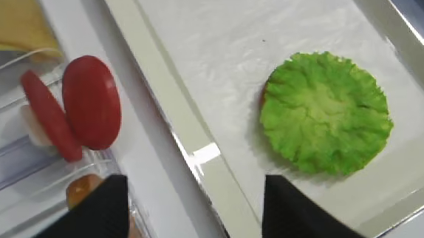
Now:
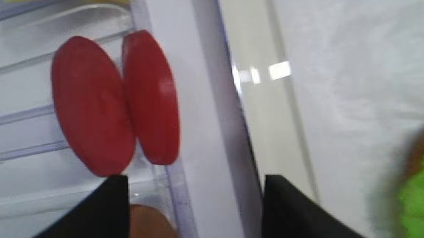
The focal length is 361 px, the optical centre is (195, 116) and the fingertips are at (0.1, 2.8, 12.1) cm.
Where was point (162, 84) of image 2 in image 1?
[107, 82]
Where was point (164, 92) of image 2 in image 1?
[109, 88]
